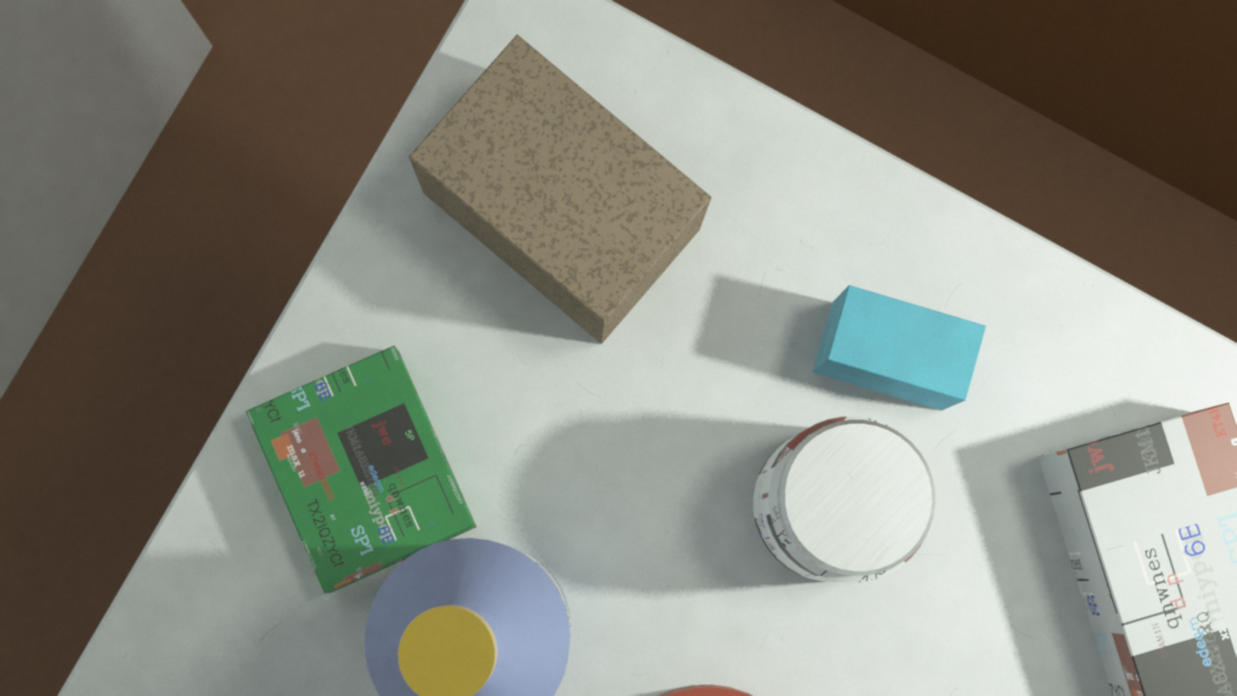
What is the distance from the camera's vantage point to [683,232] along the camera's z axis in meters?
0.84

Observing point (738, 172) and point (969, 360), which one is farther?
point (738, 172)

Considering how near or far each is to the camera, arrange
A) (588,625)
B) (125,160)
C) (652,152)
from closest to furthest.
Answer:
(652,152), (588,625), (125,160)

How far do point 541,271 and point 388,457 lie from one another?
116mm

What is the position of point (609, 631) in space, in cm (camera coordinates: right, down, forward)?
(-0.4, 13.2, 89.0)

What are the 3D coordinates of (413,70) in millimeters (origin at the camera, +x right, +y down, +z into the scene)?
(-191, -260, 1779)

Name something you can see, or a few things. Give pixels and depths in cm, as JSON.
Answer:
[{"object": "bottle", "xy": [473, 632], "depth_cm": 59.1}, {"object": "jar", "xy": [845, 501], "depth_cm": 80.2}]

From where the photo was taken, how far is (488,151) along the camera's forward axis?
830mm

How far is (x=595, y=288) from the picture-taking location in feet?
2.71

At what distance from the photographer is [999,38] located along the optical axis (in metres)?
1.67

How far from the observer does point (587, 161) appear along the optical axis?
2.726 ft

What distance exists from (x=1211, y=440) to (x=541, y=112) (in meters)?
0.33

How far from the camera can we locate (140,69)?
64.09 inches

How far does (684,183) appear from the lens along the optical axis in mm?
831

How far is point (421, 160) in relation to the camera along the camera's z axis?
82.9 centimetres

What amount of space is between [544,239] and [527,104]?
60 mm

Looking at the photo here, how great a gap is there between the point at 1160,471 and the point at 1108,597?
61 mm

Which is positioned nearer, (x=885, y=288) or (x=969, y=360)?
(x=969, y=360)
